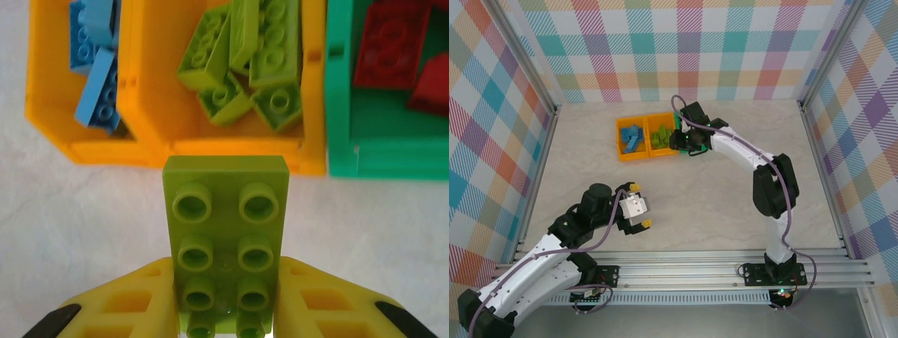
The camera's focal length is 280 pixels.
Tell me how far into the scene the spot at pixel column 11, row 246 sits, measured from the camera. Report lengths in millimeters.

382 mm

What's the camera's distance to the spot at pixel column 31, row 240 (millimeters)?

361 mm

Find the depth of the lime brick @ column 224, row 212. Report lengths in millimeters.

76 mm

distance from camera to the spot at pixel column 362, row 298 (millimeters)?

63 mm

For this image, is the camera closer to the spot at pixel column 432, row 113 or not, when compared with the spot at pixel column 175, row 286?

nope

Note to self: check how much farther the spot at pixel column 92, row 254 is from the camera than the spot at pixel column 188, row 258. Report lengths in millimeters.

227 mm

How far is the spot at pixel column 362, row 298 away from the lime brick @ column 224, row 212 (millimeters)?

38 mm

